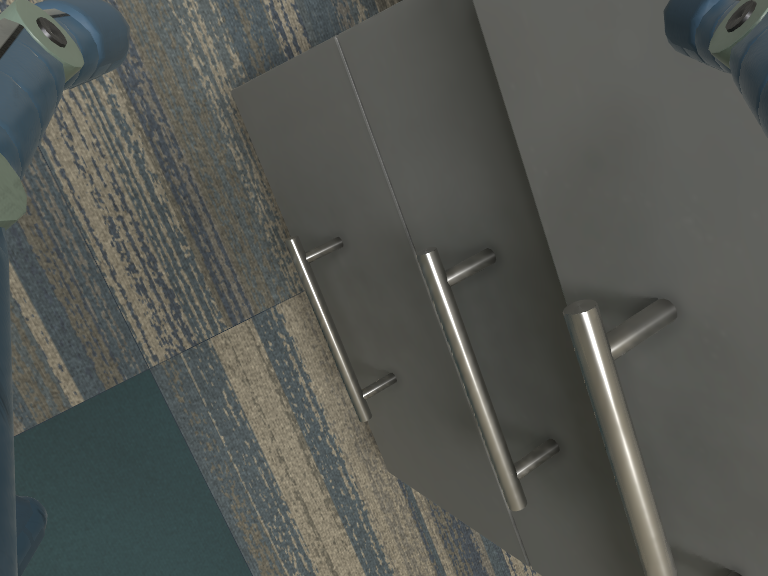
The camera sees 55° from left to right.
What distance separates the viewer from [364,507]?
81.5 cm

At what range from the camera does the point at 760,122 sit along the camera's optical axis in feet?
0.301

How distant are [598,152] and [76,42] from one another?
19.5 cm

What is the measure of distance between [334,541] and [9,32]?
768mm

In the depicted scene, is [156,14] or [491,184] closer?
[491,184]

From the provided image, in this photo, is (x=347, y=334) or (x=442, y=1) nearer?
(x=442, y=1)

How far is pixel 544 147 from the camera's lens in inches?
11.39

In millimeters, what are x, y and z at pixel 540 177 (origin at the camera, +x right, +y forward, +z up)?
(64, 300, 45)

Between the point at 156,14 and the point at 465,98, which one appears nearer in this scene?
the point at 465,98

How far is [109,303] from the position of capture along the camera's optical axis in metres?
0.671

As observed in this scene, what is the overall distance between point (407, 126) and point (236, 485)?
46.1cm

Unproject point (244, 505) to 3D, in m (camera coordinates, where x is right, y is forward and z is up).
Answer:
(-0.143, 0.749, -0.223)

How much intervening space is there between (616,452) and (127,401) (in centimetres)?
53.5

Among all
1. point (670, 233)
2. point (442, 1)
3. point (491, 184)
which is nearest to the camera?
point (670, 233)

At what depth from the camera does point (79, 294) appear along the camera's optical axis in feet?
2.159

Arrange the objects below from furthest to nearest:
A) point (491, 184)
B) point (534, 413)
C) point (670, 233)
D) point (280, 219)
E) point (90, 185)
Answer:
point (280, 219) > point (90, 185) > point (534, 413) > point (491, 184) > point (670, 233)

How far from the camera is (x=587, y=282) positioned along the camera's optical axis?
0.998ft

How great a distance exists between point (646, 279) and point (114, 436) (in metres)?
0.557

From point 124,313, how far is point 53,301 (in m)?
0.061

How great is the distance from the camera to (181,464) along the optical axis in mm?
715

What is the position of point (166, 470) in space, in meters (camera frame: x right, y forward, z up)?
(-0.211, 0.709, -0.177)

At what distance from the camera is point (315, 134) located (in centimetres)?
54.5

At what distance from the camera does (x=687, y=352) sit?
27.3cm
